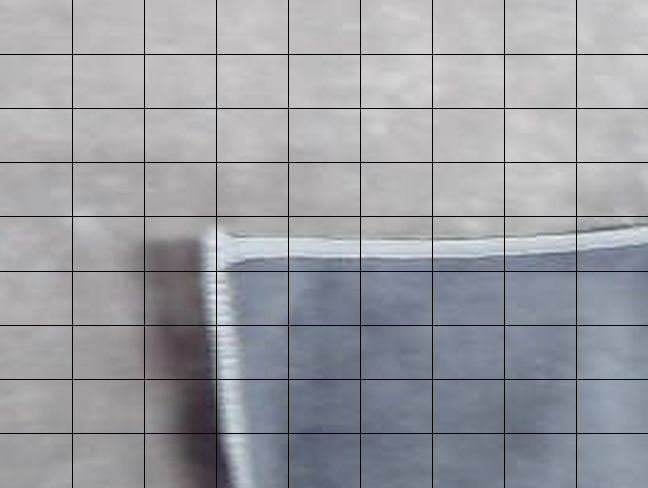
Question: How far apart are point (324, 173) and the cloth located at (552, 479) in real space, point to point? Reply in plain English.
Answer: ~123 mm

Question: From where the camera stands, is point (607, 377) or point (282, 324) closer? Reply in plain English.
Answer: Point (282, 324) sits closer.

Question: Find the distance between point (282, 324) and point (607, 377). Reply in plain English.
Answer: About 129 mm.

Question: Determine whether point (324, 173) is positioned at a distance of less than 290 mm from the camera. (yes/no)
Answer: no

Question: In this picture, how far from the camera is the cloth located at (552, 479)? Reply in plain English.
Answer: 357 mm from the camera.

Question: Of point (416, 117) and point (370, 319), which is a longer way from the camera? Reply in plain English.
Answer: Point (416, 117), it's more distant.

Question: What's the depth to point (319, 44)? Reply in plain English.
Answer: 400 mm.

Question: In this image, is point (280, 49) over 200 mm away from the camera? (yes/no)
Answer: yes

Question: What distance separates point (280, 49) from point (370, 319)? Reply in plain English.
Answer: Straight line: 103 mm.

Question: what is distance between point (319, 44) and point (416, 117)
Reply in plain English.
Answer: 44 mm or so.

